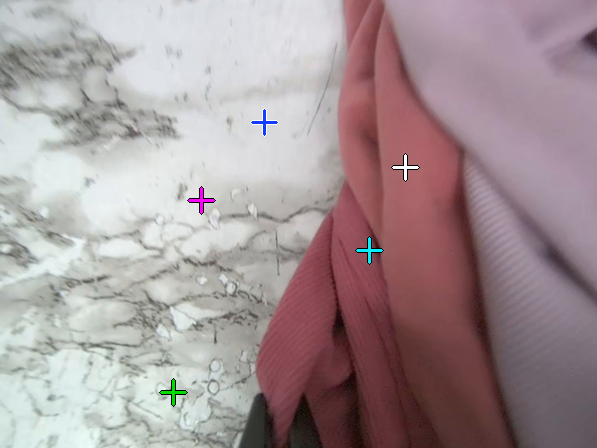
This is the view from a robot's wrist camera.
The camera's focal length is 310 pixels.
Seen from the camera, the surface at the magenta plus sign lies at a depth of 6.0 inches.
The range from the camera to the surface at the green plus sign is 5.2 inches.
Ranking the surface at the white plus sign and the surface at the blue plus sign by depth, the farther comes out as the surface at the blue plus sign.
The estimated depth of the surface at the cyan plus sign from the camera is 4.4 inches.
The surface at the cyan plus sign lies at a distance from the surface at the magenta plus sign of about 3.4 inches.
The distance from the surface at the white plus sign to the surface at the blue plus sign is 3.5 inches.
